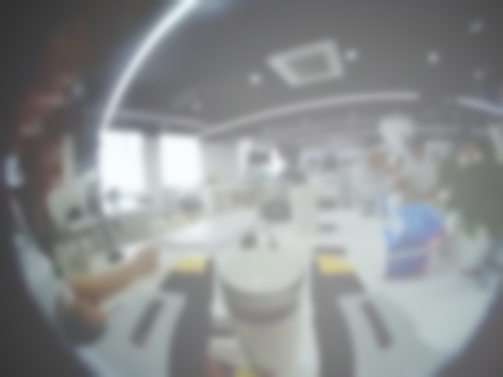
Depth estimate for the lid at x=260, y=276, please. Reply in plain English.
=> 84 millimetres or so.
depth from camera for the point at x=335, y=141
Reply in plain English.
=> 5547 millimetres or so.
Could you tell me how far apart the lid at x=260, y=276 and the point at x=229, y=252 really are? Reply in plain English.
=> Looks like 538 millimetres.
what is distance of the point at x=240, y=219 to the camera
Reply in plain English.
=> It's 1066 millimetres away.
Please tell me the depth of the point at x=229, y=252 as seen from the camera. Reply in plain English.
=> About 570 millimetres from the camera.
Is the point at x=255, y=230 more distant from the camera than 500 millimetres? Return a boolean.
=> True
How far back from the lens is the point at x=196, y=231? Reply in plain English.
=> Its depth is about 840 millimetres.
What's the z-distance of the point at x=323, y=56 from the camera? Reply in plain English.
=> Close to 1743 millimetres.
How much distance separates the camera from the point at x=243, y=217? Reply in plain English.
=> That's 1112 millimetres.
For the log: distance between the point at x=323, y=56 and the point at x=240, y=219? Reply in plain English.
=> That's roughly 2449 millimetres.
